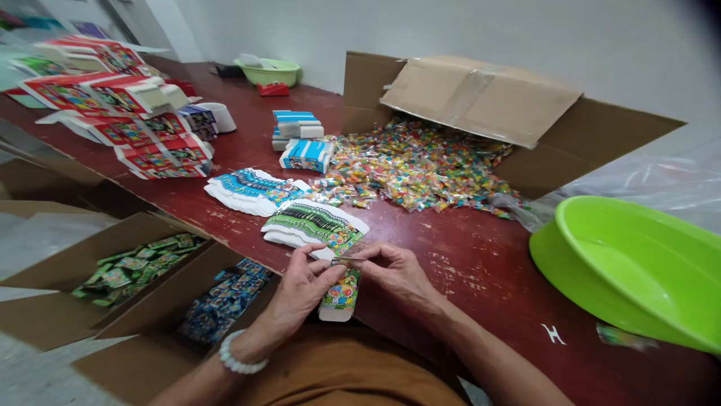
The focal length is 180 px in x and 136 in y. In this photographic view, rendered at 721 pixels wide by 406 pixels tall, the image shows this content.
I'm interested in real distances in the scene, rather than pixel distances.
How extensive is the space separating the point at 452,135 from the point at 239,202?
2.164 ft

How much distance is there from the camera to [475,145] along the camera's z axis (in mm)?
562

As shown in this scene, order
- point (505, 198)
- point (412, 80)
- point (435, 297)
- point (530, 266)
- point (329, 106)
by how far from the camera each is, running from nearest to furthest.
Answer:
point (435, 297) < point (530, 266) < point (412, 80) < point (505, 198) < point (329, 106)

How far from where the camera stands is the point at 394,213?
0.449 metres

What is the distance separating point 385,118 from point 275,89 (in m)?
0.707

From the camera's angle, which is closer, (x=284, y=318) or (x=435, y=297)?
(x=284, y=318)

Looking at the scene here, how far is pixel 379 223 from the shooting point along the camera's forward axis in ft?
1.388

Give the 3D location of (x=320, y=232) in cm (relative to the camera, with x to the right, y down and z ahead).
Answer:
(-7.7, 8.2, 35.5)

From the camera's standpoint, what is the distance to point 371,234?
400 mm

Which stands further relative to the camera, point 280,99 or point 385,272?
point 280,99

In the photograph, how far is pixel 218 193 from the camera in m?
0.406

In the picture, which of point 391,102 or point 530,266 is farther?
point 391,102

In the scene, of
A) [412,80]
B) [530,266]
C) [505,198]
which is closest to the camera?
[530,266]

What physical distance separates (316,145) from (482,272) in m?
0.596

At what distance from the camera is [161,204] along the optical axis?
0.400 metres

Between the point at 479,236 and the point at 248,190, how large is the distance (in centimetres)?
57.1

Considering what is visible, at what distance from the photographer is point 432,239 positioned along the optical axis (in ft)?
1.343

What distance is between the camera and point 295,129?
51.8cm

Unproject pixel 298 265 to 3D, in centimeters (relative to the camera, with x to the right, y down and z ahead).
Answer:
(-8.0, 11.4, 23.7)

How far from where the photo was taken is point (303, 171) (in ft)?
1.766

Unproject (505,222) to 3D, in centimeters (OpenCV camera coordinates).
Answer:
(40.0, 7.9, 48.8)

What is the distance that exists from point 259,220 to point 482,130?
0.580 metres

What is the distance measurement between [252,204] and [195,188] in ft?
0.586
